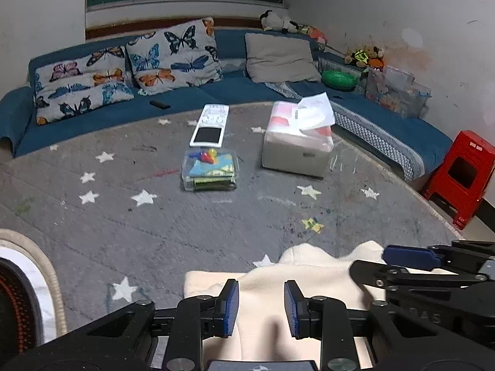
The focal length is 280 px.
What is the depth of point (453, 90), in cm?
141.8
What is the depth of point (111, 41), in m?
1.318
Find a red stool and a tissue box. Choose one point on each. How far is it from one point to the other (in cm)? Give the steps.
Red stool: pixel (461, 180), depth ≈ 134.6 cm
Tissue box: pixel (289, 149), depth ≈ 34.0 cm
Offset across the image ≈ 118.1 cm
Depth offset = 134.6 - 34.0 = 100.6 cm
Distance = √(offset across the image² + depth offset²) = √(118.1² + 100.6²) = 155.1 cm
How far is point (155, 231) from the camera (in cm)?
26.2
